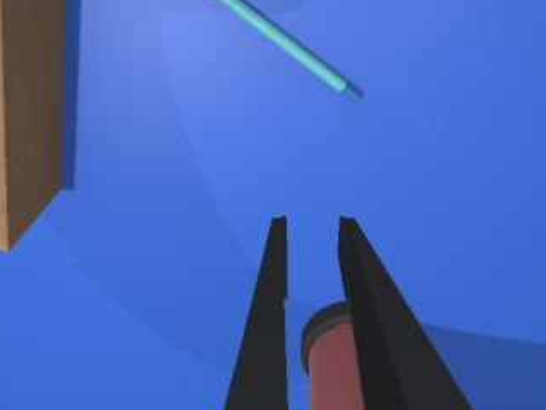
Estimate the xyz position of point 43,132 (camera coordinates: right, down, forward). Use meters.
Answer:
(-0.146, -0.046, 0.352)

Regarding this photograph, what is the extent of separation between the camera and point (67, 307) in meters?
0.465

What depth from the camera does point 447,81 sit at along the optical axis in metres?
0.352

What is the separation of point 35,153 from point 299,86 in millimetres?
173

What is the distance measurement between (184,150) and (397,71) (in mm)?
155

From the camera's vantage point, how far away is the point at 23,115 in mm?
317

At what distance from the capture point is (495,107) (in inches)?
14.13

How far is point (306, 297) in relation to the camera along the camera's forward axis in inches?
17.58

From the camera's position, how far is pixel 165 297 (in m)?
0.454

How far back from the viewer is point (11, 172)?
1.042ft

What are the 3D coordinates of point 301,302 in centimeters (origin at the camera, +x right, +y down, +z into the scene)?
(2.4, 7.9, 44.9)

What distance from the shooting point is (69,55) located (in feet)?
1.175

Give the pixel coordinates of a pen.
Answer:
[272,33]
